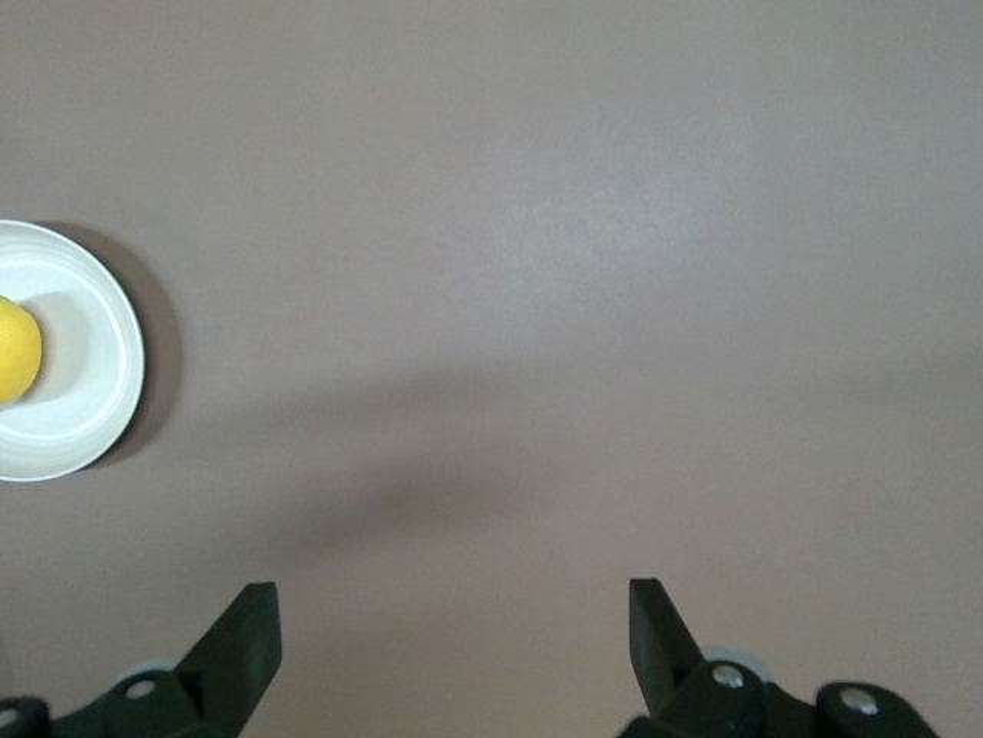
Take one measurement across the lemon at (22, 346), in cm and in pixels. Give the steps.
True span ≈ 6.8 cm
Opposite edges: (22, 306), (22, 395)
Apparent span = 395 - 306 = 89 px
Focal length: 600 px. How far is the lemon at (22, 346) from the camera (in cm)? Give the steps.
Distance from the camera = focal length * true span / apparent span = 600 * 6.8 / 89 = 45.8 cm
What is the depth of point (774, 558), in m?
0.489
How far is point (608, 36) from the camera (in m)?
0.443
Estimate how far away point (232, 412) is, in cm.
47.9
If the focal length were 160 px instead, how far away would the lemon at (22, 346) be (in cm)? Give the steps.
Distance from the camera = focal length * true span / apparent span = 160 * 6.8 / 89 = 12.2 cm
